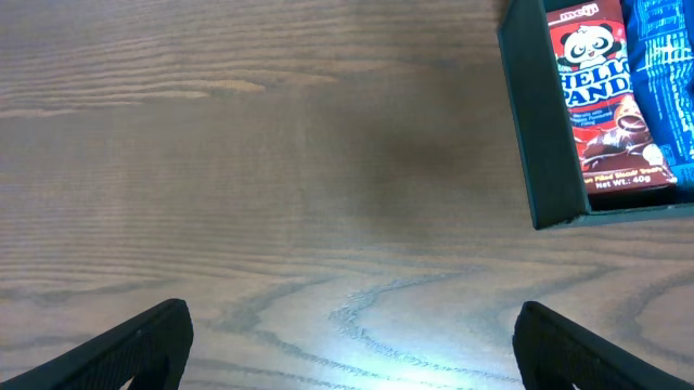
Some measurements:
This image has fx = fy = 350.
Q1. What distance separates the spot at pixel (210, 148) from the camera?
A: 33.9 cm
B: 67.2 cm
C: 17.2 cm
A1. A

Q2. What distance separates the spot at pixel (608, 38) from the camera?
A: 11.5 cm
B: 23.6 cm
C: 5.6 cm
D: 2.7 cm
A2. B

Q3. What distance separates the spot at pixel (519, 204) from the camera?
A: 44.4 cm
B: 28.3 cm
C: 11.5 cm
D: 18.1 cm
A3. B

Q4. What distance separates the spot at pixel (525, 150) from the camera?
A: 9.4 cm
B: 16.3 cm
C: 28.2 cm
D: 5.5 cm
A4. C

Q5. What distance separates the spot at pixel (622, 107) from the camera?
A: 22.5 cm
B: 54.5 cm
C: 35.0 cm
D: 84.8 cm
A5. A

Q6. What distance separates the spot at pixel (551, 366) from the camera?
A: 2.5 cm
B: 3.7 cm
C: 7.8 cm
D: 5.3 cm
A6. C

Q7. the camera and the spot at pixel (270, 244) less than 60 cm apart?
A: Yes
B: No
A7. A

